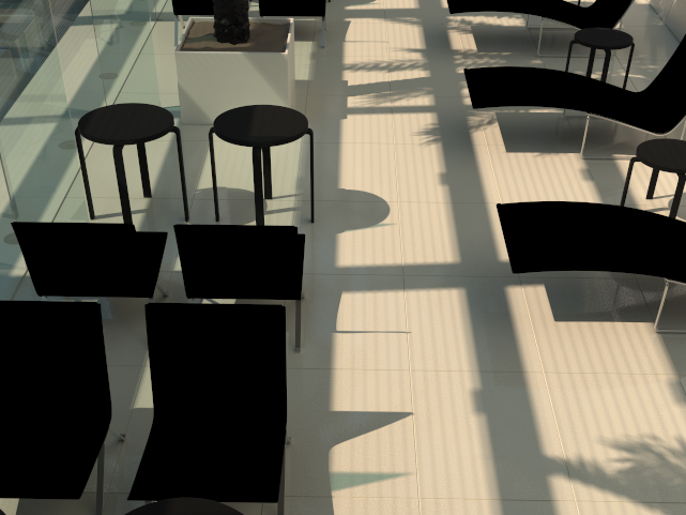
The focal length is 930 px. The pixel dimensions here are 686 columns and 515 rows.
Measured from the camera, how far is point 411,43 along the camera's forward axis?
11.1m

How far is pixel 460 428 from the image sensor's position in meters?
5.26

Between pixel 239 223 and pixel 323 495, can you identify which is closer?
pixel 323 495

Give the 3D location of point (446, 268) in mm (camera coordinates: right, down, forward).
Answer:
(744, 84, 6826)

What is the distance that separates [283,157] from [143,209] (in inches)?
56.3

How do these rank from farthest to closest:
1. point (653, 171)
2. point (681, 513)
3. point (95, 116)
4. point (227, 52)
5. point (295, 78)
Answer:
point (295, 78) > point (227, 52) > point (653, 171) > point (95, 116) > point (681, 513)

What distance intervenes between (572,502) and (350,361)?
1.70 metres

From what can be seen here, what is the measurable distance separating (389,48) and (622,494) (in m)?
7.08

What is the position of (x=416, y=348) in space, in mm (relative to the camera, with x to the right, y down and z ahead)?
(470, 574, 5950)

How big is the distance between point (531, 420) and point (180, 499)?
2421 millimetres

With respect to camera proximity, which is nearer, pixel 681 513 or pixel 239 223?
pixel 681 513

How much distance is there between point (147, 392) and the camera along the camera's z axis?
5.52 metres

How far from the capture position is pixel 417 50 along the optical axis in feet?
35.6

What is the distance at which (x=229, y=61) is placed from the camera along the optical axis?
345 inches

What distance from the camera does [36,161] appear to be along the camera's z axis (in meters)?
6.35

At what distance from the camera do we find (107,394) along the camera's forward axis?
487cm

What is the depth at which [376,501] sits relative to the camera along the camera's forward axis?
4731 millimetres

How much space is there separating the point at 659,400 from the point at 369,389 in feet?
5.65

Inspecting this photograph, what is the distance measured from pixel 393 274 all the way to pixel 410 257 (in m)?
0.28

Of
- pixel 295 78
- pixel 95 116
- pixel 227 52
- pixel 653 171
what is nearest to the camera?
pixel 95 116

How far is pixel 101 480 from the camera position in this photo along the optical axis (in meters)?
4.65

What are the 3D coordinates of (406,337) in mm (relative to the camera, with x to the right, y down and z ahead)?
(408, 515, 6054)

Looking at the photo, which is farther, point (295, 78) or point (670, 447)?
point (295, 78)
